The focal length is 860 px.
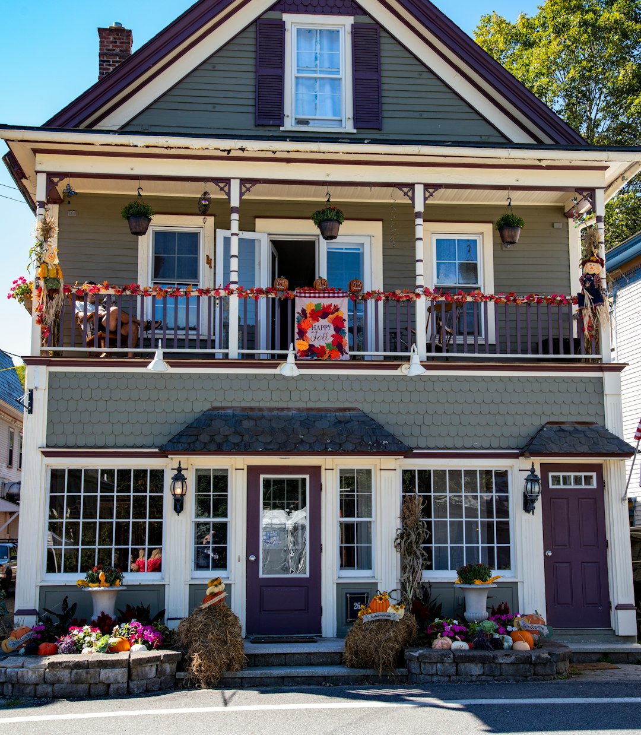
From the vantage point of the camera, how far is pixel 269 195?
13.3 m

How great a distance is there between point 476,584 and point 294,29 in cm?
891

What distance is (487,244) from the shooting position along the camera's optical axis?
13758 mm

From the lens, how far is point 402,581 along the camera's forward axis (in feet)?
36.2

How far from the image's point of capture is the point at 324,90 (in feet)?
44.8

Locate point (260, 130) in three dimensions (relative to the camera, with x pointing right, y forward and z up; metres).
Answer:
(-0.93, 13.39, 3.69)

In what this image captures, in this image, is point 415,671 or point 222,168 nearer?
point 415,671

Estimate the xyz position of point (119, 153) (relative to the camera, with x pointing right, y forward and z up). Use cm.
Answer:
(-273, 1166, 290)

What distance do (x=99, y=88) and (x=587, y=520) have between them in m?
9.39

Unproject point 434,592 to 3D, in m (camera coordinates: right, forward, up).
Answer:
(1.50, 11.31, -2.96)

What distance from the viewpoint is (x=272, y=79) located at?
529 inches

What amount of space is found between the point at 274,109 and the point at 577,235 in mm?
5244

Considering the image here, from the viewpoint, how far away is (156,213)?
13266 mm

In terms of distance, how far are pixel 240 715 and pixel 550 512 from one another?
5410 mm

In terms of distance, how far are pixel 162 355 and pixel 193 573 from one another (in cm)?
287

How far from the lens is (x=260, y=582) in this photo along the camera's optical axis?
36.6 feet

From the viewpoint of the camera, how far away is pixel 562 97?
25062 millimetres

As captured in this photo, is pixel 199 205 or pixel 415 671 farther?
pixel 199 205

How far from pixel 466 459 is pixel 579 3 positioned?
60.9 feet

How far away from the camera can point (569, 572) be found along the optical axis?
37.8 feet
